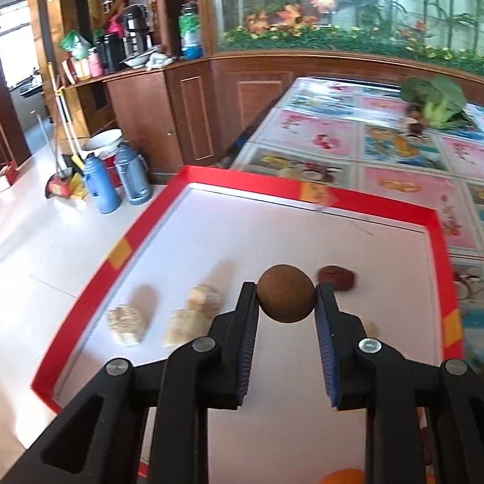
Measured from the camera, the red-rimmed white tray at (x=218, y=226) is 25 centimeters away.
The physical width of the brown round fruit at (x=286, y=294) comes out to 2 centimeters.
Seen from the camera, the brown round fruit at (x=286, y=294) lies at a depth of 10 centimeters.
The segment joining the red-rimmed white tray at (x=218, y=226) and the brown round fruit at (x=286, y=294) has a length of 16 centimeters.
